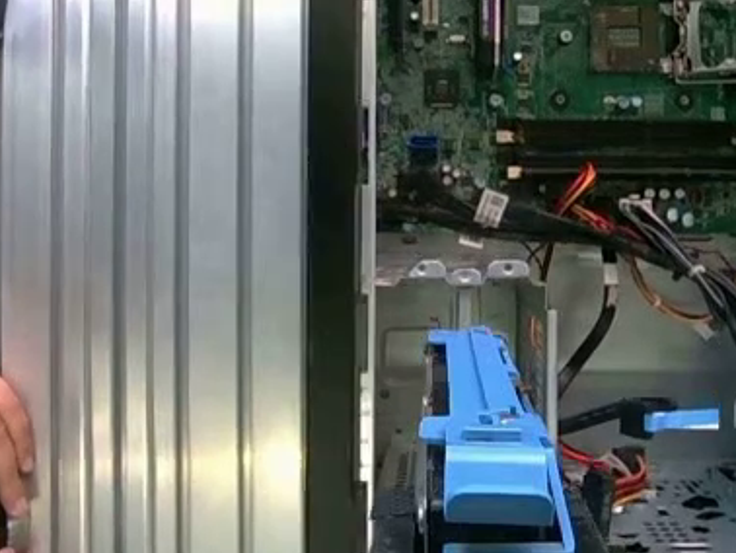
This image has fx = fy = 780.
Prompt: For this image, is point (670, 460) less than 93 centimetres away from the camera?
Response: yep

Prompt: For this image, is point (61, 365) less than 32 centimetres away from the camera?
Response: nope

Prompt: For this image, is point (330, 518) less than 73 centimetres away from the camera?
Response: yep

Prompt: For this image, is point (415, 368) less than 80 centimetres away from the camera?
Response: yep

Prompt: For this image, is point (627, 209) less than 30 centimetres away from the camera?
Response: nope

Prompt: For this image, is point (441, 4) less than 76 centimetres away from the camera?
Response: yep

